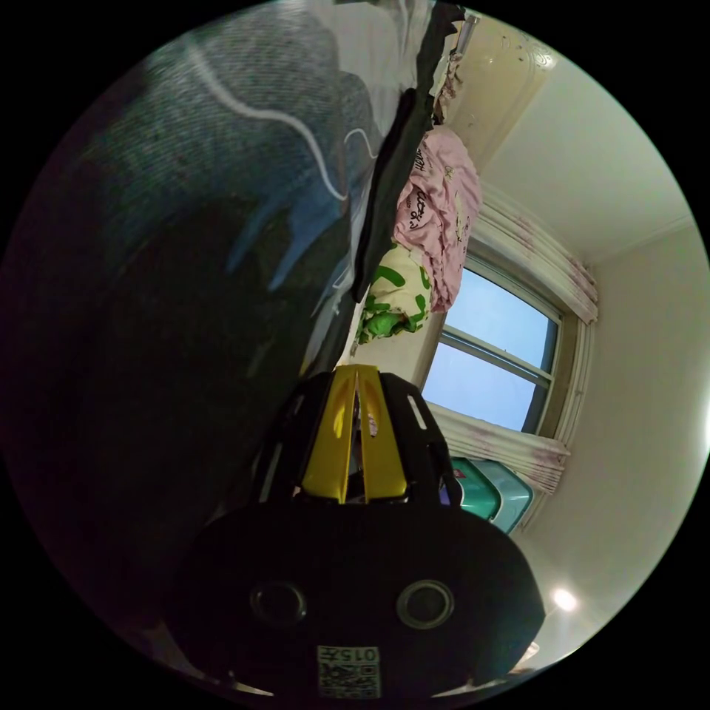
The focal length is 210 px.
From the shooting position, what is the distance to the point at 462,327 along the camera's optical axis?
1766mm

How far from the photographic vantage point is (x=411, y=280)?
2.525ft

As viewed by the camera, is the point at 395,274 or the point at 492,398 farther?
the point at 492,398

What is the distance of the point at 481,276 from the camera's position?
5.905 ft

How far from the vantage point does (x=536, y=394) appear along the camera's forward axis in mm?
1711

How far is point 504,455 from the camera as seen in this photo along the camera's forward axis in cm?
133.0

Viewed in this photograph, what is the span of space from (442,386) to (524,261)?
4.643 ft

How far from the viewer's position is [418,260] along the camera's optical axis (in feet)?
2.58

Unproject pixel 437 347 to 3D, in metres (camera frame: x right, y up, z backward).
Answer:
(0.702, 0.118, -1.732)

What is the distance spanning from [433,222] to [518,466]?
1906 millimetres

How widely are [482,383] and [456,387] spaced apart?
28.6 cm

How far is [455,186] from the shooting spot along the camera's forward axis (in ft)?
2.35

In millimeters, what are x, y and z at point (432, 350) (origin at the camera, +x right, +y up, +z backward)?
(605, 91, -1605)

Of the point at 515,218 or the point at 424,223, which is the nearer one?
the point at 424,223

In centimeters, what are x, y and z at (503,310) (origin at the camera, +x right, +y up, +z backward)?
(150.3, 52.6, -178.7)

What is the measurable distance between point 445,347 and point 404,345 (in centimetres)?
45.7

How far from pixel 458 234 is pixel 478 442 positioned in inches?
55.23

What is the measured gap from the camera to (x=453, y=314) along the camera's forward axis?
176.7 cm

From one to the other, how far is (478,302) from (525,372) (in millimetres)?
884

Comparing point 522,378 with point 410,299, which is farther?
point 522,378

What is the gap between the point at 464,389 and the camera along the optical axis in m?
1.72
